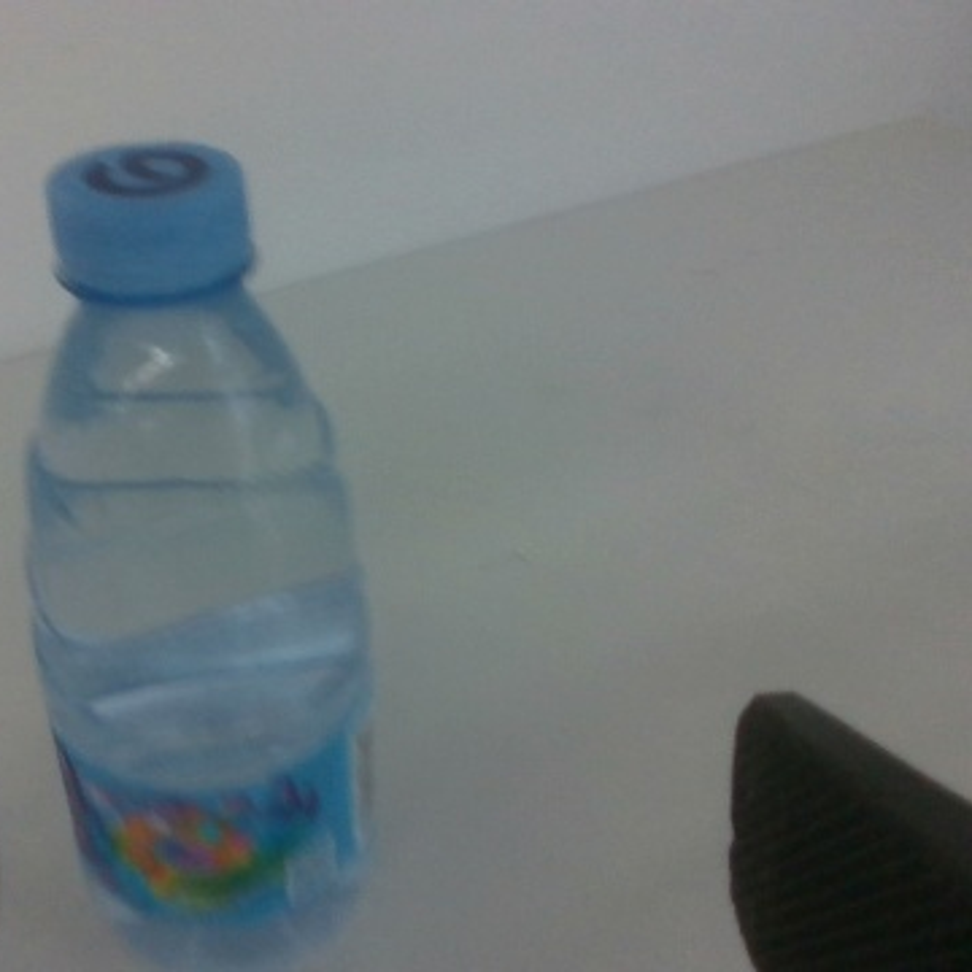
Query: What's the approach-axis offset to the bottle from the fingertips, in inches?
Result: 3.9 inches.
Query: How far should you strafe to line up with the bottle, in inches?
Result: Left 0.7 inches.
